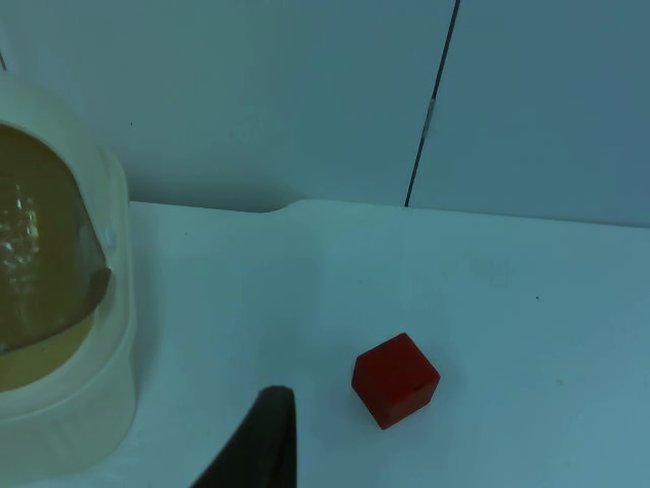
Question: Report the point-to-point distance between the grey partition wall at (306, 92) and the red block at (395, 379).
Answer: Around 28.1 centimeters, point to point.

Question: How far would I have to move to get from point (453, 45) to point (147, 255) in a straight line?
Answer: ~35.7 centimeters

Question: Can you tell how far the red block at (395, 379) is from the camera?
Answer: Maybe 49.9 centimeters.

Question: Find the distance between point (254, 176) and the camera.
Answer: Depth: 68.0 centimeters.

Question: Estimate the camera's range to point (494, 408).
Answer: The camera is 54.6 centimeters from point (494, 408).

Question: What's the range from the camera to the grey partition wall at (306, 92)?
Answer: The depth is 58.7 centimeters.

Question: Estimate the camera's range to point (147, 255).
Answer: I'd say 63.6 centimeters.

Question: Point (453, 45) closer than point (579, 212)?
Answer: Yes.

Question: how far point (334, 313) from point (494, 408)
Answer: Estimated: 16.9 centimeters.

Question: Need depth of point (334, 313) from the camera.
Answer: It's 60.2 centimeters away.

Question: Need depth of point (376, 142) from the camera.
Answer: Point (376, 142) sits about 63.2 centimeters away.

